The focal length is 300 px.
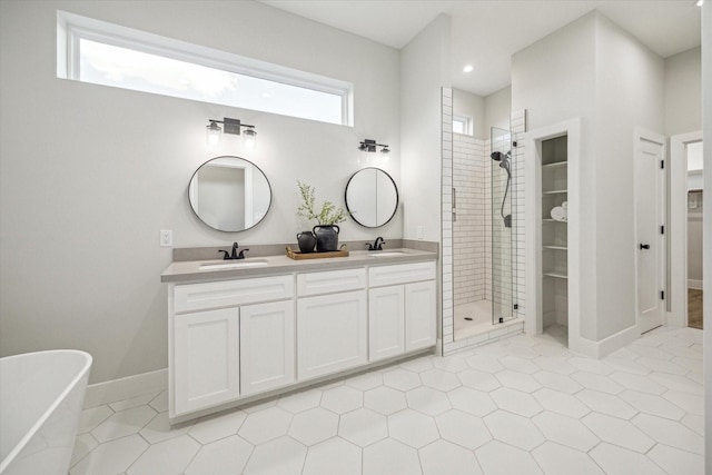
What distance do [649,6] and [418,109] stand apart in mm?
2169

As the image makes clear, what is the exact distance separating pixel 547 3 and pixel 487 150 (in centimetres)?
193

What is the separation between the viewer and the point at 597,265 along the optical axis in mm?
2740

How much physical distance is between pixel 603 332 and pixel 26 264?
456 centimetres

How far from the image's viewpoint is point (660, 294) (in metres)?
3.49

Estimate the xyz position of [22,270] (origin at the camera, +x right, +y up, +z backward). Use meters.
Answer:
(-2.13, -0.21, -1.91)

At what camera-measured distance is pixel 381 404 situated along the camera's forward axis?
204cm

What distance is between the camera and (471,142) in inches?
165

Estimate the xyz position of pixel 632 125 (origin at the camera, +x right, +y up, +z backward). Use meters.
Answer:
(2.85, 1.16, -3.09)

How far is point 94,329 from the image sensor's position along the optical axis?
2.07m

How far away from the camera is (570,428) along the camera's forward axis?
5.80 ft

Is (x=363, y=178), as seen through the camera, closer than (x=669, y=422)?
No

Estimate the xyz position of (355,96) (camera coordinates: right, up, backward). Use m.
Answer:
(-0.01, 1.42, -3.00)

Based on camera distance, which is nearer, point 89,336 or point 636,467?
point 636,467

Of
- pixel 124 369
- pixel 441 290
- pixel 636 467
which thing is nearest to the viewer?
pixel 636 467

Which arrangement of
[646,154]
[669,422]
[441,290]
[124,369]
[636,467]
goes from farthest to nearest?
[646,154] > [441,290] > [124,369] > [669,422] > [636,467]

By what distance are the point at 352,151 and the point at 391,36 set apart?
1248 mm

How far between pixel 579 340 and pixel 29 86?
468cm

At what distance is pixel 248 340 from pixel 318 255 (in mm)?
826

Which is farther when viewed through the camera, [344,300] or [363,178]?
[363,178]

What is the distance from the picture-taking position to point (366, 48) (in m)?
3.06

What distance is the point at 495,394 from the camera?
2137 millimetres

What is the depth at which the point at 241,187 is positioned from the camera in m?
2.49
